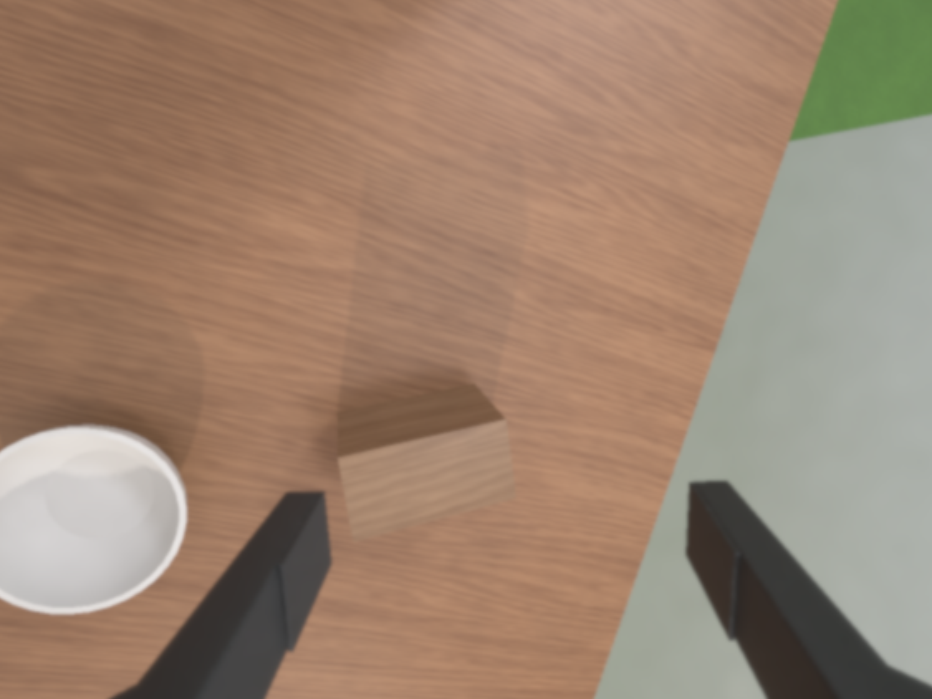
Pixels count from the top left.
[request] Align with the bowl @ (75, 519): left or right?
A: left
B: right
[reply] A
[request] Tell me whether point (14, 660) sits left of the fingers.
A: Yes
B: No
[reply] A
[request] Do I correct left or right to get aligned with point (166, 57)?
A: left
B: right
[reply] A
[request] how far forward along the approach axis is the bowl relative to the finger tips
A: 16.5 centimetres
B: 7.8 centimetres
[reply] A
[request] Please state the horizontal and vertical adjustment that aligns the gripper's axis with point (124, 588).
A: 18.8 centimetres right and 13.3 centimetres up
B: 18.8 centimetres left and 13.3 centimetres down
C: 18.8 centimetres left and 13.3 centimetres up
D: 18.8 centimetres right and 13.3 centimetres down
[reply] B
